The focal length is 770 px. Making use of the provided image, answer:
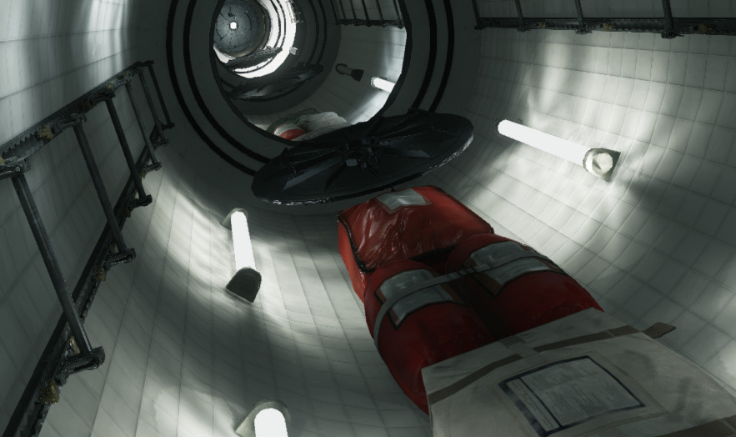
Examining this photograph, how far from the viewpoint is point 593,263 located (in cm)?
632

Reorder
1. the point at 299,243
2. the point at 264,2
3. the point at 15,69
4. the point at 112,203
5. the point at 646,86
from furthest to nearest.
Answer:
the point at 264,2 > the point at 299,243 > the point at 646,86 > the point at 112,203 > the point at 15,69

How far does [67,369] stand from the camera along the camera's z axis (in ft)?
9.08

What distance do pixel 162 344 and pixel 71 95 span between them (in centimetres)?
169

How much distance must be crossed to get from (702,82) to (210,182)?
16.7 ft

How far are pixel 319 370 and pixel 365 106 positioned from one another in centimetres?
725

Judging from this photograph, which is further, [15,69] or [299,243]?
[299,243]

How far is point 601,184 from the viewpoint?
664 cm

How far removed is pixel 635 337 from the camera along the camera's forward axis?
13.9ft

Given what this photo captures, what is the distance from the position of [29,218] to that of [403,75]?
7.00 meters

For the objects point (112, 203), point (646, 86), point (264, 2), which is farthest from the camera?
point (264, 2)

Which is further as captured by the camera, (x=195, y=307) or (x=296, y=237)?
(x=296, y=237)

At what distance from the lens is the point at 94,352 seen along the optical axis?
287cm

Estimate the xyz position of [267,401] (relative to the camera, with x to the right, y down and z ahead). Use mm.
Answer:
(-525, 929, 3872)

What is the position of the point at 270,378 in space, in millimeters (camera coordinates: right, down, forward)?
(-658, 1049, 5014)

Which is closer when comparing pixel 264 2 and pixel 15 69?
pixel 15 69

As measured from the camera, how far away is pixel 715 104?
5624 millimetres

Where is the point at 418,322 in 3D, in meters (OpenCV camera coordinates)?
(0.29, 0.65, 4.95)

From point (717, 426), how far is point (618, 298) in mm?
2406

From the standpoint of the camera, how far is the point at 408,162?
5.99 metres

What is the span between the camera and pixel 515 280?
16.7ft

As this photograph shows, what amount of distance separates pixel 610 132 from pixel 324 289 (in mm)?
2771

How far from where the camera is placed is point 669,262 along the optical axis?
564 centimetres
